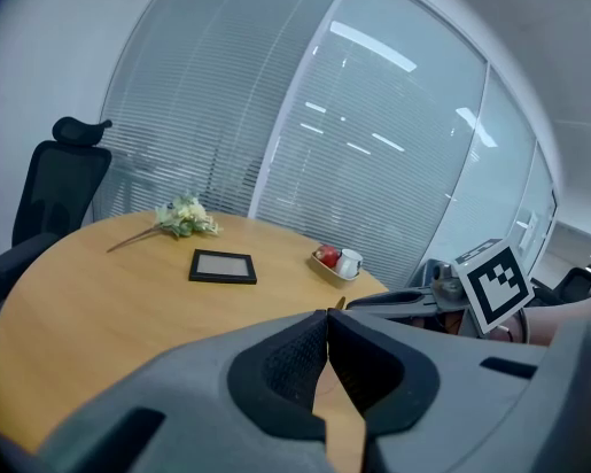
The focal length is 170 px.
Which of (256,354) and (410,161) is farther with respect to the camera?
(410,161)

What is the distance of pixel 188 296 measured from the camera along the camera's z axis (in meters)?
0.31

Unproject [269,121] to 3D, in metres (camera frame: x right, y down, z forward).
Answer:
(-0.128, -0.502, 0.671)

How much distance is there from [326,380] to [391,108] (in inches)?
40.47

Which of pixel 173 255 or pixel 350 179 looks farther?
pixel 350 179

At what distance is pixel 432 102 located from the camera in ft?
1.96

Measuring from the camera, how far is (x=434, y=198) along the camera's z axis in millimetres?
801

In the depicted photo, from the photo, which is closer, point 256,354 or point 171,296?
point 256,354

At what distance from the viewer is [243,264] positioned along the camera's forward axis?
45.5cm

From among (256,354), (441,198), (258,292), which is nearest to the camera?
(256,354)

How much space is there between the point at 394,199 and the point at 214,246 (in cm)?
84.5

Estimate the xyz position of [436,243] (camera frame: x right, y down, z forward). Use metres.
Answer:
(0.907, 0.063, 0.908)

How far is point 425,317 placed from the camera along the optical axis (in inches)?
5.24

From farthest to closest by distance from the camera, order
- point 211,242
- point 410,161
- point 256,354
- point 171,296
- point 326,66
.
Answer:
point 410,161 → point 326,66 → point 211,242 → point 171,296 → point 256,354

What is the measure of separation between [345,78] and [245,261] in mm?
866

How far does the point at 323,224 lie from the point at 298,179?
0.817 feet

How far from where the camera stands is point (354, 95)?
2.025 ft

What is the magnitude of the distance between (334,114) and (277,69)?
13.15 inches

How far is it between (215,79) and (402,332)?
99.8 centimetres

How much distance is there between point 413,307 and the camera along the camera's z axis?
5.69 inches

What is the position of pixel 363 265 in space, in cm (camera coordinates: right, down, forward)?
(38.8, 17.5, 95.0)

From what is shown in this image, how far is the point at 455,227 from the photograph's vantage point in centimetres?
87.1

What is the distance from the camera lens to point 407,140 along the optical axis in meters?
0.69
